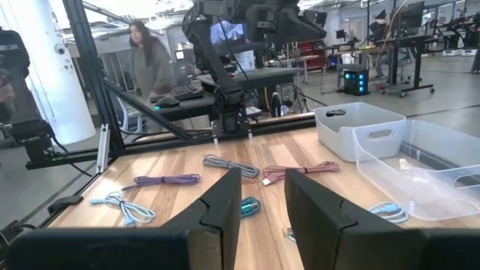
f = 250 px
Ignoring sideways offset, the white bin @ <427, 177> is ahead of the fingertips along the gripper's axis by 0.188 m.
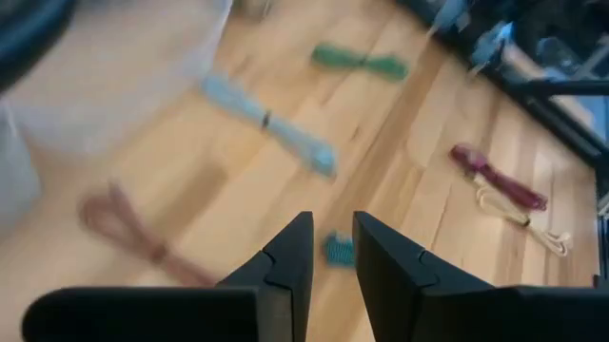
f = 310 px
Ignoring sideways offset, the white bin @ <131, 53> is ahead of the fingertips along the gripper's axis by 0.234 m.
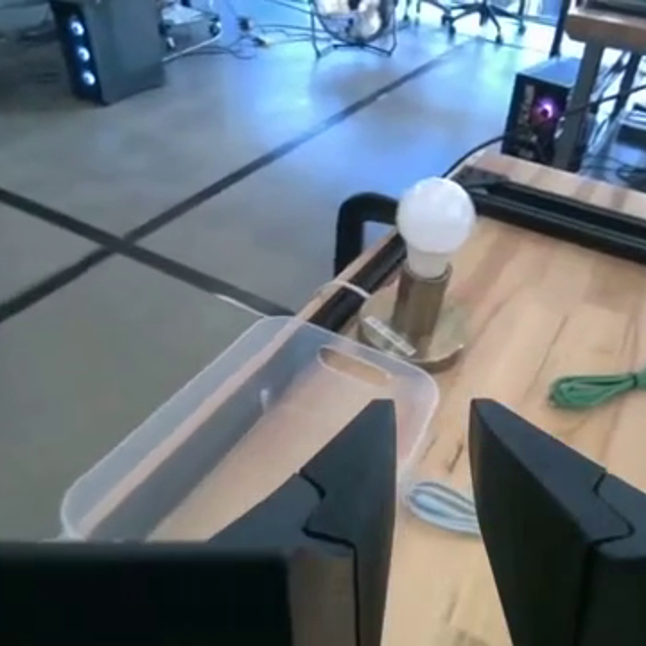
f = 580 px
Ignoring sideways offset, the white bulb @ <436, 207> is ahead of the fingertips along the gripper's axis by 0.335 m.
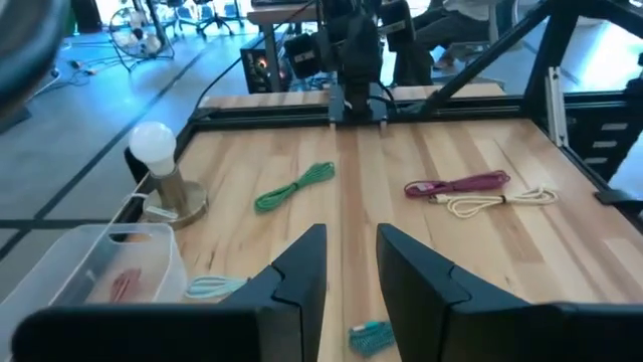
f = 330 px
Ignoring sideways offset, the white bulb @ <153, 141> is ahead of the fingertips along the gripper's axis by 0.329 m.
